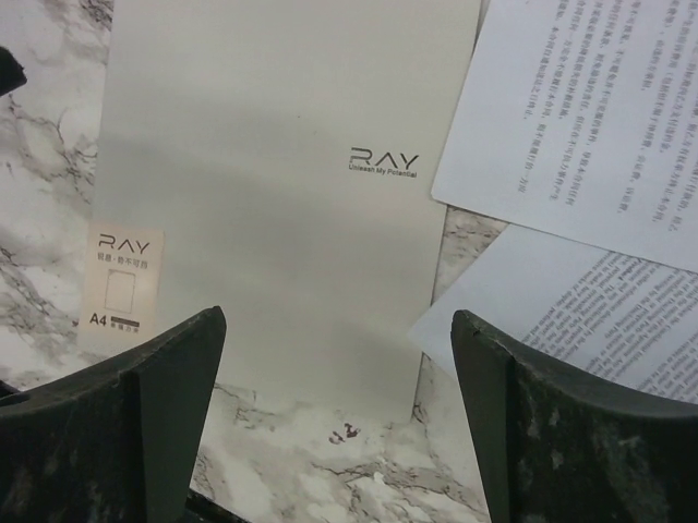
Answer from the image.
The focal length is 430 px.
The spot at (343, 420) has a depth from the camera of 11 inches.
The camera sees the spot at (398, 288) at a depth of 10 inches.
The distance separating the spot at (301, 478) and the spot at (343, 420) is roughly 2 inches.
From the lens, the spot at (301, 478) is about 11 inches away.
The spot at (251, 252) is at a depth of 11 inches.
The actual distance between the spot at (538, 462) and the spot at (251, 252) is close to 9 inches.
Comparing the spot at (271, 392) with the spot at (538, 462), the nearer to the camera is the spot at (538, 462).
